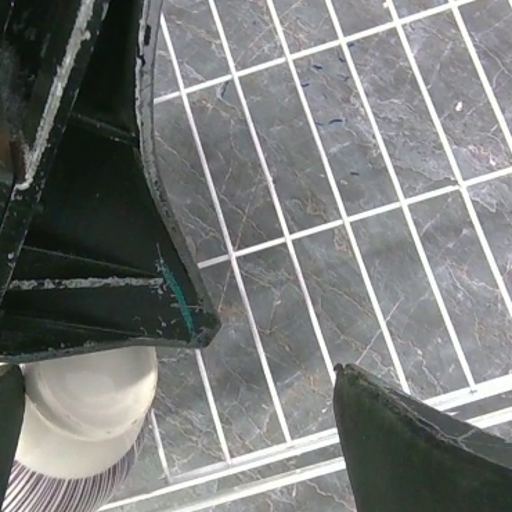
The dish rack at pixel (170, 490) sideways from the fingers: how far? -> 0.4 cm to the left.
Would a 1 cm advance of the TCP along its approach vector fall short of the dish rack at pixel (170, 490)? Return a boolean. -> True
